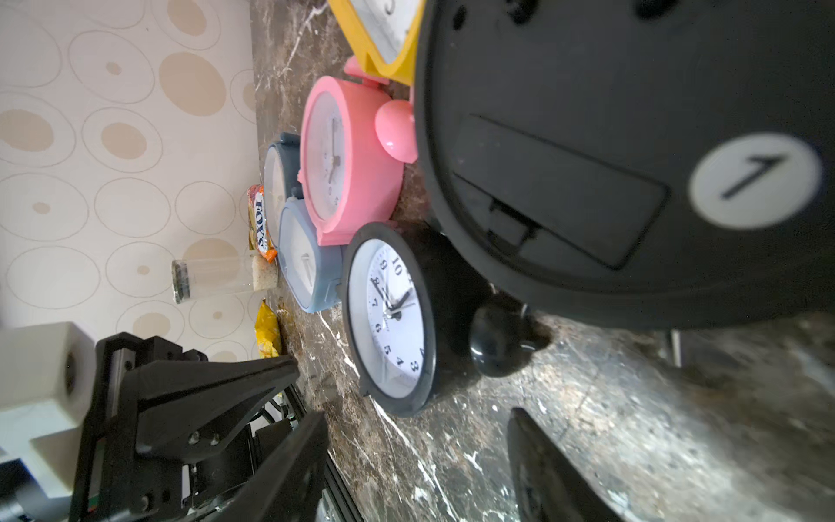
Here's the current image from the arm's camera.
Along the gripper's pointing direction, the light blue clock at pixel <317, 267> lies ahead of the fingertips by 160 millimeters.
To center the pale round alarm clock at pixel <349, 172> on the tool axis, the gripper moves 43 millimeters to the left and 51 millimeters up.
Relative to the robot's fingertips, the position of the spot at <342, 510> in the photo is lower.
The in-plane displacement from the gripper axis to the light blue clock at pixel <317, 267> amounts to 87 millimeters to the left and 31 millimeters down.
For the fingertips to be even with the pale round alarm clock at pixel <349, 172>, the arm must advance 123 millimeters.
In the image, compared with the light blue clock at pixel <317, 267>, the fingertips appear lower.
